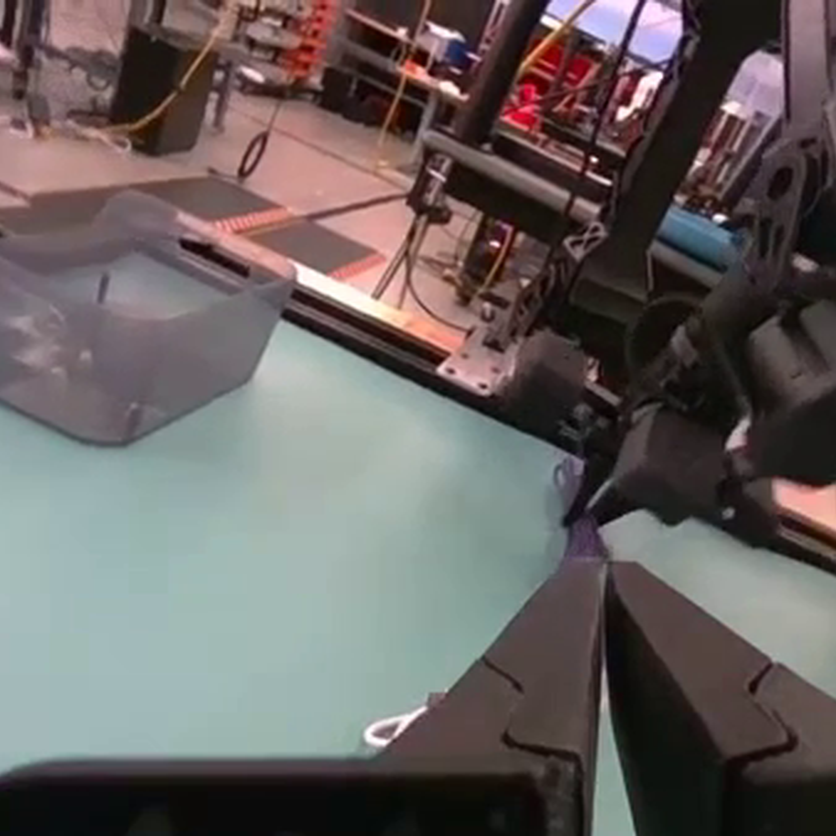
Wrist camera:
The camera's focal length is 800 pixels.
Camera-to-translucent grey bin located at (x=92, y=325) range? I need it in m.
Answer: 0.430 metres
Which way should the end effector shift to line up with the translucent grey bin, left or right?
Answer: Left
